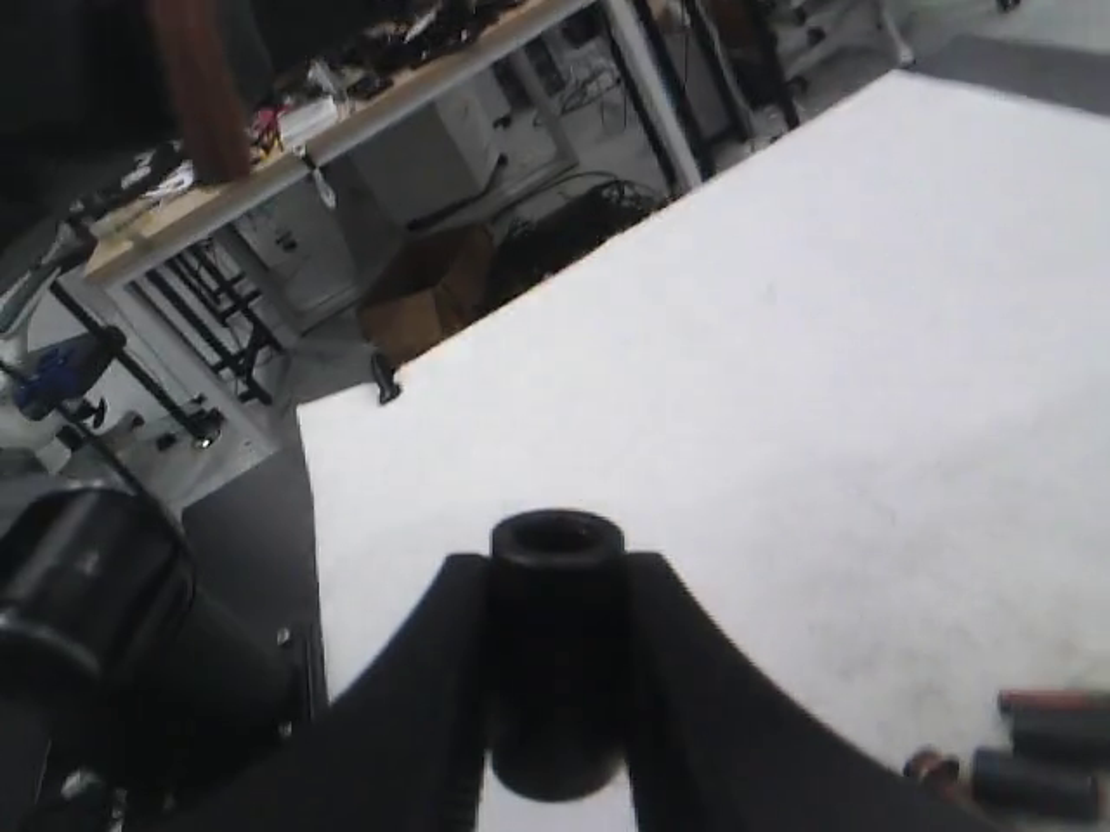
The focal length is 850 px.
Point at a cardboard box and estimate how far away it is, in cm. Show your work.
Position in the image: (425, 299)
Edges: (363, 330), (493, 251)
Size in the image = √((493 - 363)² + (330 - 251)²) = 152 px
Real size ≈ 40.4 cm
Distance from the camera = focal length × real size / size in the image = 850 × 40.4 / 152 = 225.9 cm
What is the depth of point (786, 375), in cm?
50.2
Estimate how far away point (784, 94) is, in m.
2.265
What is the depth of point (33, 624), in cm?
35.4
